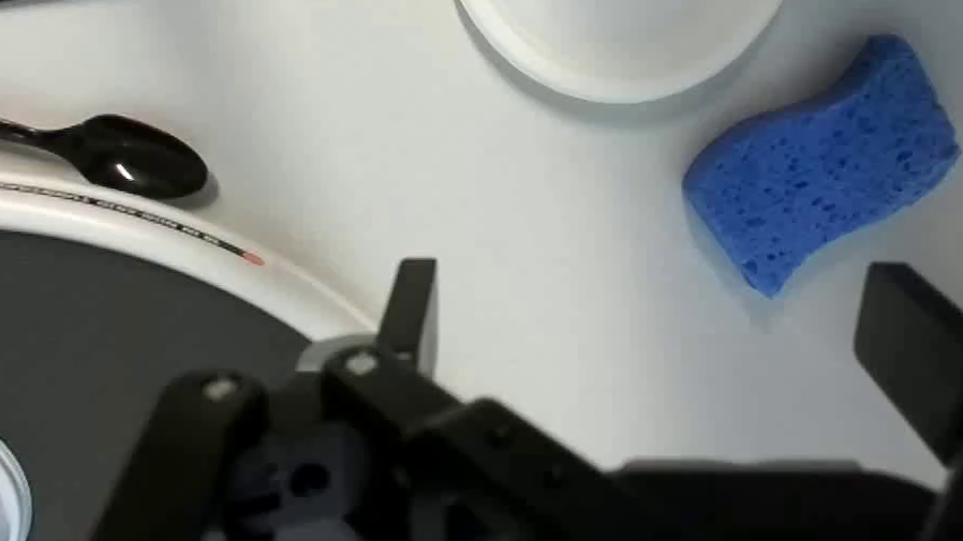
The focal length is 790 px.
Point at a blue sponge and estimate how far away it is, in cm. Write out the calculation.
Pixel: (823, 164)
Edges: (716, 236), (933, 91)
Size in the image = √((933 - 716)² + (236 - 91)²) = 261 px
True size ≈ 11.2 cm
Distance from the camera = focal length · true size / size in the image = 790 · 11.2 / 261 = 33.9 cm
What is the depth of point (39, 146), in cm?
28.4
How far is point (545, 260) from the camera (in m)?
0.350
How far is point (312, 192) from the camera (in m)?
0.321
